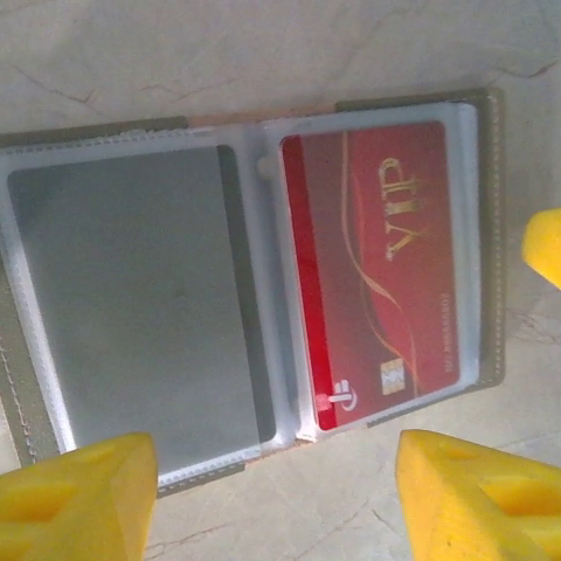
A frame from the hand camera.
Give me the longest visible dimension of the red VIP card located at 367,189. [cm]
About 8.5 centimeters, I think.
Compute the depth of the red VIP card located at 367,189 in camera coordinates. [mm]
That's 131 millimeters.
